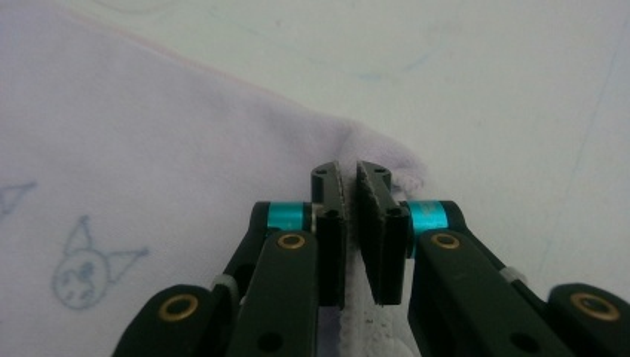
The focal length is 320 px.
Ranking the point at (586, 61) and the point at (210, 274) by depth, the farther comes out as the point at (586, 61).
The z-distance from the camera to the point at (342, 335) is 86mm.
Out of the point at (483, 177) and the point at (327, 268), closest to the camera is the point at (327, 268).
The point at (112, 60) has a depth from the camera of 162mm.
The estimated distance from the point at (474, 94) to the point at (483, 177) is 41mm.
